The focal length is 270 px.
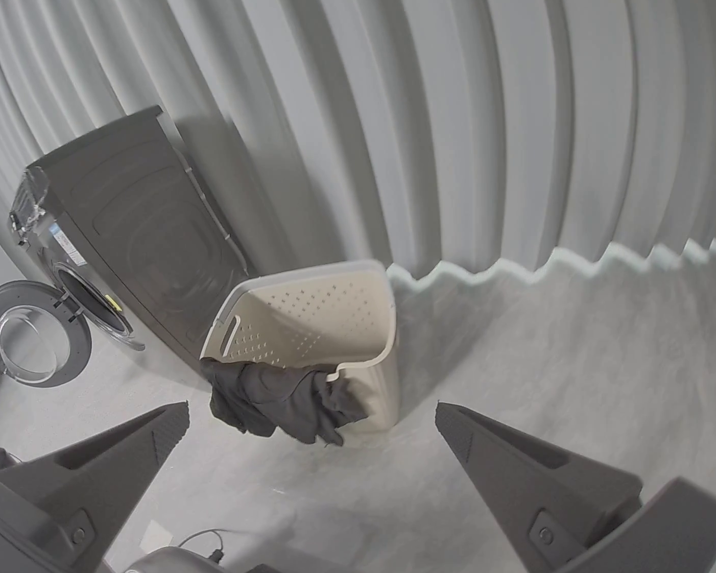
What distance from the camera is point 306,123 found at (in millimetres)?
666

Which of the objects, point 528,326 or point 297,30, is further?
point 528,326

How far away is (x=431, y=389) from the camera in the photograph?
27.08 inches

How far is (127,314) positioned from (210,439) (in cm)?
46.8

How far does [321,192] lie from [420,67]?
0.48m

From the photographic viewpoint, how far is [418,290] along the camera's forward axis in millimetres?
961

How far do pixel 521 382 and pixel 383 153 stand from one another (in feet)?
2.33

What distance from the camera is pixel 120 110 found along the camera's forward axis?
628 millimetres

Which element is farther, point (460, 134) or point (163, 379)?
point (163, 379)

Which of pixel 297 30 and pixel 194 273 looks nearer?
pixel 297 30

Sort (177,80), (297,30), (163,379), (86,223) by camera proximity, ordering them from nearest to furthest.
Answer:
1. (86,223)
2. (297,30)
3. (177,80)
4. (163,379)

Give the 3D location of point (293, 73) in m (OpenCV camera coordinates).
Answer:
(-0.146, -0.554, 0.553)

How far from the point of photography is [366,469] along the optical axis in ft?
1.88

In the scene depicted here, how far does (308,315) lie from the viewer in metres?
0.69

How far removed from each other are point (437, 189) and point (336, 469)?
31.90 inches

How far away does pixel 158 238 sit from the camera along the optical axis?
54.3 centimetres

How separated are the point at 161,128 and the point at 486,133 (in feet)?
2.85

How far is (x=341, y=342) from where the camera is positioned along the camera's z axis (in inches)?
30.12

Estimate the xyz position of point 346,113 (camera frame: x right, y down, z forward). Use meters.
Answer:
(-0.016, -0.466, 0.635)

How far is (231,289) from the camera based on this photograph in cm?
81.0

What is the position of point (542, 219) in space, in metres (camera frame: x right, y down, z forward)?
(0.561, -0.190, 0.721)

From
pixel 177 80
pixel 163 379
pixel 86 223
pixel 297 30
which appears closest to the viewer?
pixel 86 223

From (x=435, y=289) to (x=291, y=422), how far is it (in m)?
0.67
